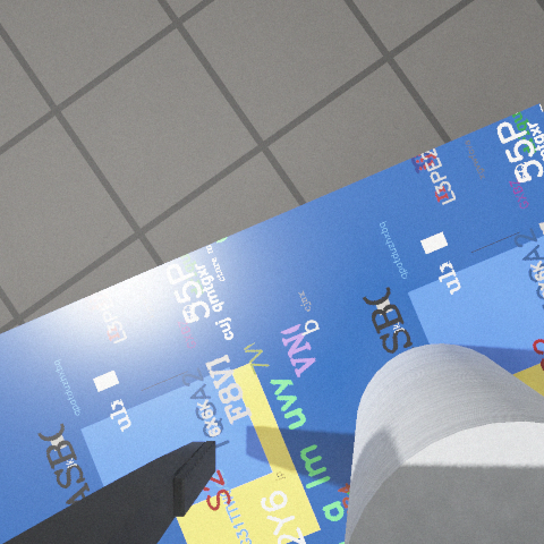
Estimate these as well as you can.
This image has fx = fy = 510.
Measured sideways from the fingers, the position of the cylinder is 0.8cm to the right.
Straight-line range from the fingertips to the book: 3.8cm.
From the viewpoint of this photo, the cylinder is 6.7cm away.
In this camera frame, the fingers aim at the spot at pixel x=167, y=222 once they move up.
The spot at pixel x=268, y=269 sits 6.1cm from the gripper's fingertips.
With respect to the gripper tips, the lateral displacement of the spot at pixel x=167, y=222 is 6.9cm to the left.
